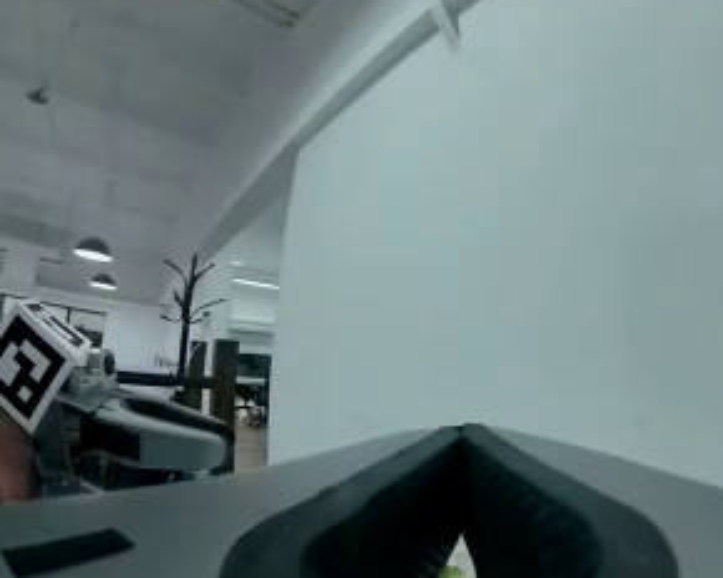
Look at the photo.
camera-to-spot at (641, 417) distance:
402mm
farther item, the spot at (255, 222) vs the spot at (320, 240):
the spot at (255, 222)
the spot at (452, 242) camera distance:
763mm
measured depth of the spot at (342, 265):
1165mm
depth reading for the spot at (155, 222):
5641mm
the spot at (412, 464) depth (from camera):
94mm
